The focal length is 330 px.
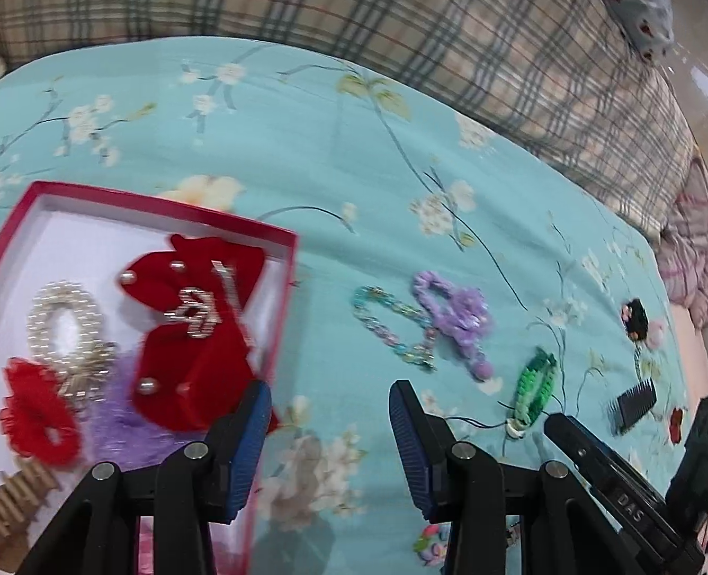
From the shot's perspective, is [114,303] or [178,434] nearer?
[178,434]

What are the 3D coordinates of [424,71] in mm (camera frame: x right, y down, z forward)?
(83, -242, 302)

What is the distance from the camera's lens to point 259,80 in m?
0.240

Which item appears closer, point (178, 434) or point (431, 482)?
point (431, 482)

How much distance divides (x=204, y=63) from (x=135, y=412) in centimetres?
28.9

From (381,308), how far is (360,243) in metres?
0.051

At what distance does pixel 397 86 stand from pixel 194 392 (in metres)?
0.333

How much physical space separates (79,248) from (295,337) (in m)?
0.163

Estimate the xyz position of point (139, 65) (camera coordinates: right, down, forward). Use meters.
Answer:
(-0.195, -0.215, 0.204)

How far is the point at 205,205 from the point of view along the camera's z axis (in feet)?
0.683

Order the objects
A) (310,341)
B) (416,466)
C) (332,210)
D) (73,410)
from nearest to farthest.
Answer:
(416,466) → (73,410) → (310,341) → (332,210)

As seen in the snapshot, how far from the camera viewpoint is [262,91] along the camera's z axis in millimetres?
239

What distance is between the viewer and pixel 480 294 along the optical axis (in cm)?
26.0

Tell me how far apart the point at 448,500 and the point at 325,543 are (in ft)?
0.439

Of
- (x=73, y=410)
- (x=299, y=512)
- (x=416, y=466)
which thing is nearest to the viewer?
(x=416, y=466)

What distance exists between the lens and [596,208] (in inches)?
16.82

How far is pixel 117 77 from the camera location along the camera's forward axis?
7.66 inches

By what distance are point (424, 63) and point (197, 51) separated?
23.5cm

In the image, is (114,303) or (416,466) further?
(114,303)

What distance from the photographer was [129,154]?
19.0 centimetres

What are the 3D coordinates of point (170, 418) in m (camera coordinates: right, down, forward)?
(-0.074, 0.053, 0.111)

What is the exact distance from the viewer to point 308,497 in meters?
0.157

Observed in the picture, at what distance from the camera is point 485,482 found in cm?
6.3
